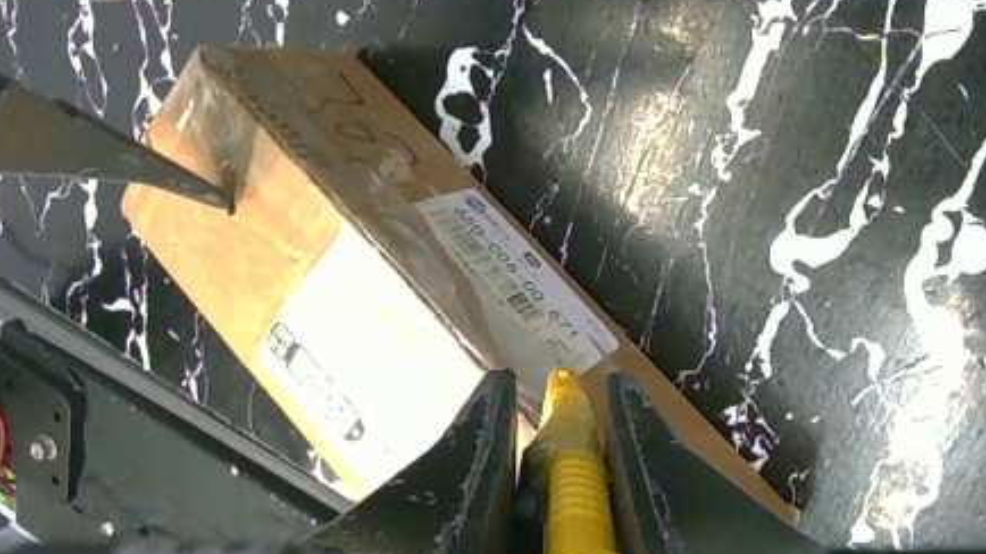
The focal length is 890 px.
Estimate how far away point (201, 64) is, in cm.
26.8
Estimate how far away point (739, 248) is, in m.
0.282
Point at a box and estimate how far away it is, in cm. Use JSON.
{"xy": [366, 280], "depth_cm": 25.6}
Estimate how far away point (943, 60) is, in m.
0.243
